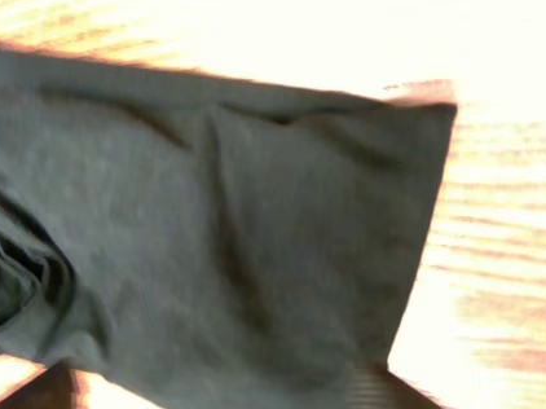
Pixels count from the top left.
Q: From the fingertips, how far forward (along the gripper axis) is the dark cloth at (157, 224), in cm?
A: 11.2 cm
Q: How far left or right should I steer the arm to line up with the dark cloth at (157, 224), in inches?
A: 1.2 in to the left
